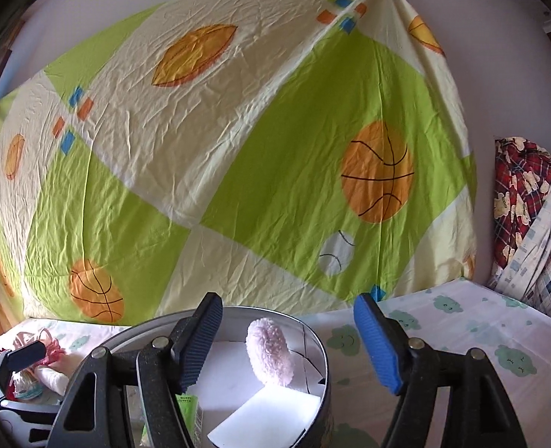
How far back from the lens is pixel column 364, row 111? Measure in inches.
That's 12.8 in.

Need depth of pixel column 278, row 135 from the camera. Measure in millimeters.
Depth: 323 mm.

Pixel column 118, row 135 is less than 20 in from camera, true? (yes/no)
yes

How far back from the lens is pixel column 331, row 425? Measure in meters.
About 0.137 m from the camera.

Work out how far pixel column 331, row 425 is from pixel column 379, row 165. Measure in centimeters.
Around 35.4 cm.

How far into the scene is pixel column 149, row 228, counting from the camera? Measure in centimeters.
32.1 cm, roughly.

